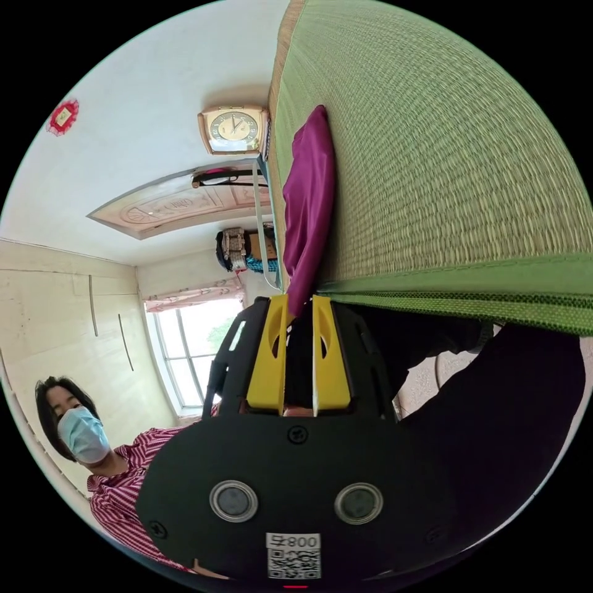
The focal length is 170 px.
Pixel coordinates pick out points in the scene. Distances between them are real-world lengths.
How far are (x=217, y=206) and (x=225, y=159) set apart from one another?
2.961 feet

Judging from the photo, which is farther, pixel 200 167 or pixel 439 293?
pixel 200 167

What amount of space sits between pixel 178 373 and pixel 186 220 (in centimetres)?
329.2

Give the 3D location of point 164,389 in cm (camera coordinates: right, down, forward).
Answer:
(-307.5, 202.9, 294.3)

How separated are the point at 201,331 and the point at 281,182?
3.437 meters

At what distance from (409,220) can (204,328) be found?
148.45 inches

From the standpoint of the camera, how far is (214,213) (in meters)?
1.924

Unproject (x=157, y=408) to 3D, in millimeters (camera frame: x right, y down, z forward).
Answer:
(-3009, 2307, 2531)

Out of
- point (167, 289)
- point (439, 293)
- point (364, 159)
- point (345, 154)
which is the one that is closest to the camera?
point (439, 293)

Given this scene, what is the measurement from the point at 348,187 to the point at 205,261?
3343 mm

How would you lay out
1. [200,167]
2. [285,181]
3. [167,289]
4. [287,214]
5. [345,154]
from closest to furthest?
[345,154], [287,214], [285,181], [200,167], [167,289]

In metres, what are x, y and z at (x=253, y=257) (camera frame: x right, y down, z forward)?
(-0.661, -0.623, 2.449)

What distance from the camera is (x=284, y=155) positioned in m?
0.501

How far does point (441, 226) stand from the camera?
0.078 meters

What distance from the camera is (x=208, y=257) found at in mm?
2942

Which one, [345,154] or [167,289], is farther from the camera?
[167,289]

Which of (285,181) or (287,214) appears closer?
(287,214)

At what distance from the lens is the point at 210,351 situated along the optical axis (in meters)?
3.306

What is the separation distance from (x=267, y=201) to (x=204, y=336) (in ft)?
9.303

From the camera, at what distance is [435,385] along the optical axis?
613 mm

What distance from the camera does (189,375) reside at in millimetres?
3277

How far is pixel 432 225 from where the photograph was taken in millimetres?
84

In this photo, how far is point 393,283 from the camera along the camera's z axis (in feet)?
0.420
